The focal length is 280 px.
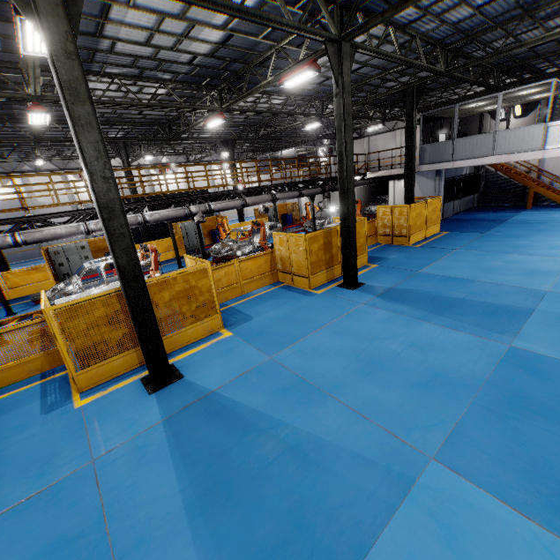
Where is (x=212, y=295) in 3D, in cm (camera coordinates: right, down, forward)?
(-209, 49, 869)

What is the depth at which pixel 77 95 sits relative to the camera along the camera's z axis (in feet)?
16.1

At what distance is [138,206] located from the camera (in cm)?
1186

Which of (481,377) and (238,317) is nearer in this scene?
(481,377)

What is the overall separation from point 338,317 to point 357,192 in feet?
69.6

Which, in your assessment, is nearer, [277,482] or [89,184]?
[277,482]

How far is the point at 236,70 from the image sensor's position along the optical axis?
41.3 feet

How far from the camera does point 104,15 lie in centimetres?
776

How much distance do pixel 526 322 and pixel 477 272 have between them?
13.2 feet

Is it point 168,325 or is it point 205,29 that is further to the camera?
point 205,29

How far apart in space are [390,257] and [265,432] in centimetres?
1147

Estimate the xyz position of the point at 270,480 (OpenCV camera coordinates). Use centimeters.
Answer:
(-14, 302, 426)

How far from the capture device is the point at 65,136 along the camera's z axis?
1990 centimetres

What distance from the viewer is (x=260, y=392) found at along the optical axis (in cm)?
611

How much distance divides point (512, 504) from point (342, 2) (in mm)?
12102

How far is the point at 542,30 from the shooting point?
1238 centimetres

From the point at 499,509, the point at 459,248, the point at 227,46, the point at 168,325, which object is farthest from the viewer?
the point at 459,248

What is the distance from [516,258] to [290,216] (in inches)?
773

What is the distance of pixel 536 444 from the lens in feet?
14.0

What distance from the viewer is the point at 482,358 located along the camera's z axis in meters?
6.27

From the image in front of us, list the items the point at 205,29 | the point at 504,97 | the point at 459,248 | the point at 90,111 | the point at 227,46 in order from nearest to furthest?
the point at 90,111 < the point at 205,29 < the point at 227,46 < the point at 459,248 < the point at 504,97

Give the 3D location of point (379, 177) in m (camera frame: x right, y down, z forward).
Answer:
(7.67, -7.86, 21.70)

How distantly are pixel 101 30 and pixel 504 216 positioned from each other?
2475 centimetres
